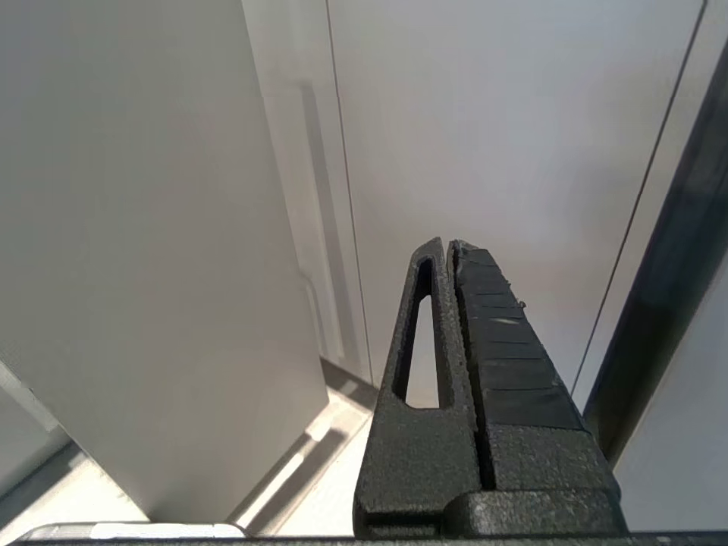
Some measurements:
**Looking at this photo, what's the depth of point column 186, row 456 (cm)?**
60.3

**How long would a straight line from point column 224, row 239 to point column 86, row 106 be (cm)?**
18.3

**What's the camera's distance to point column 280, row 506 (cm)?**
80.5

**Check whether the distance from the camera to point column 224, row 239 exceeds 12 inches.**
Yes.

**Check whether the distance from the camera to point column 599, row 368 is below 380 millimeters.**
No.

